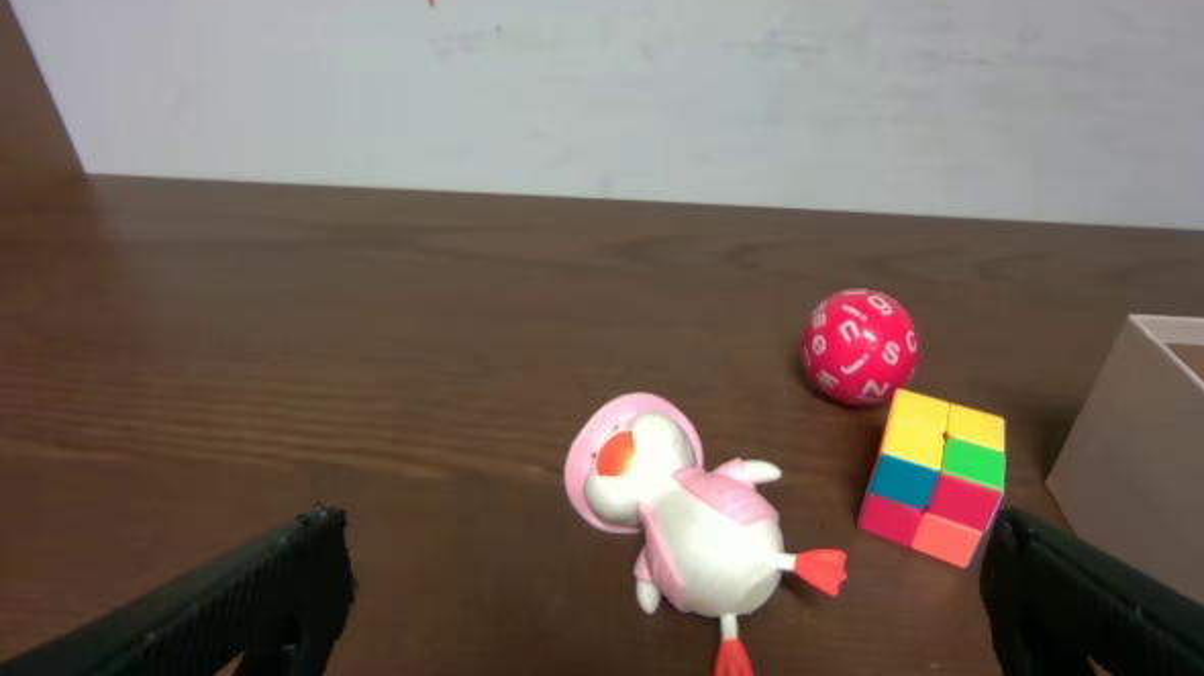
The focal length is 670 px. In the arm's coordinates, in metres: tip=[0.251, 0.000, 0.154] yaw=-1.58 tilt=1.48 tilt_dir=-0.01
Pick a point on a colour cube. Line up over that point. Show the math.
Colour cube: at (931, 501)
Going straight down, the gripper lands: below the image
Error right in the image ≈ 0.121 m
Error up in the image ≈ 0.132 m
Image right, in the arm's axes = (cos(yaw), sin(yaw)) = (cos(-1.58), sin(-1.58)) = (-0.009, -1.000)
Image up, in the arm's axes = (-sin(yaw), cos(yaw)) = (1.000, -0.009)
Move = error right × image right + error up × image up = 0.121 × (-0.009, -1.000) + 0.132 × (1.000, -0.009) = (0.131, -0.122) m
New position = tip + move = (0.251, 0.000) + (0.131, -0.122) = (0.382, -0.122) m
Length of the move = √(0.131² + (-0.122)²) = 0.179 m
Already lined up (within 0.02 m)? 0.179 ≥ 0.02, so no
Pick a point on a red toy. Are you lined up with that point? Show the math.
Red toy: at (860, 342)
Going straight down, the gripper lands: below the image
Error right in the image ≈ 0.109 m
Error up in the image ≈ 0.223 m
Image right, in the arm's axes = (cos(yaw), sin(yaw)) = (cos(-1.58), sin(-1.58)) = (-0.009, -1.000)
Image up, in the arm's axes = (-sin(yaw), cos(yaw)) = (1.000, -0.009)
Move = error right × image right + error up × image up = 0.109 × (-0.009, -1.000) + 0.223 × (1.000, -0.009) = (0.222, -0.111) m
New position = tip + move = (0.251, 0.000) + (0.222, -0.111) = (0.473, -0.111) m
Length of the move = √(0.222² + (-0.111)²) = 0.248 m
Lined up (within 0.02 m)? 0.248 ≥ 0.02, so no
